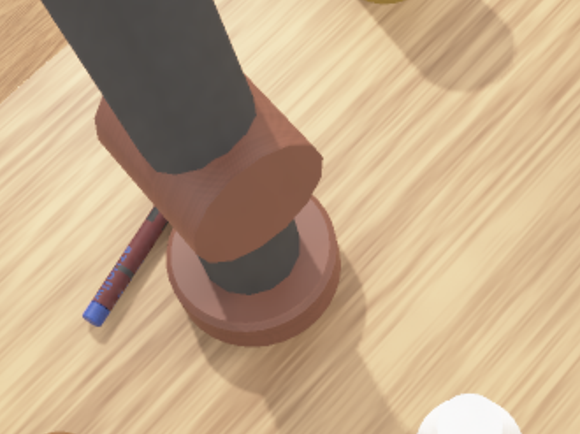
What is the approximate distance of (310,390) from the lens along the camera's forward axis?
0.697 m

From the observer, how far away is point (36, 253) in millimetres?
762

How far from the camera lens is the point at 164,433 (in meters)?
0.698

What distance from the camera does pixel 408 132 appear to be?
0.765m

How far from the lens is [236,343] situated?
0.708m
